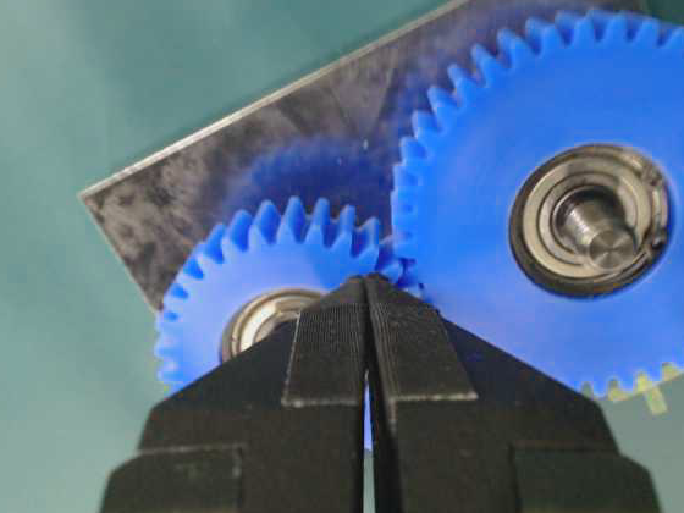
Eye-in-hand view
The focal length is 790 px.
[request] What distance separates the point at (x=240, y=83) from the camera (m)?
[reply] 0.218 m
[request] Let me check the distance from the point at (x=83, y=364) to the point at (x=297, y=158). I need it in m.
[reply] 0.105 m
[request] Could you check which is nearer to the camera, the point at (x=4, y=358) or the point at (x=261, y=142)?
[reply] the point at (x=261, y=142)
[request] Quick one: the point at (x=297, y=158) or the point at (x=193, y=500), which is farther out from the camera?
[reply] the point at (x=297, y=158)
[request] Depth to the point at (x=83, y=364), please. I need it in m.
[reply] 0.253 m
[request] Depth reading at the point at (x=208, y=283) (m)?
[reply] 0.178 m
[request] Could you work out the distance between the point at (x=261, y=142) and the point at (x=208, y=283) (m)?
[reply] 0.043 m
[request] Estimate the true distance between the point at (x=193, y=500) and the point at (x=240, y=83). I need it in m.
[reply] 0.159 m
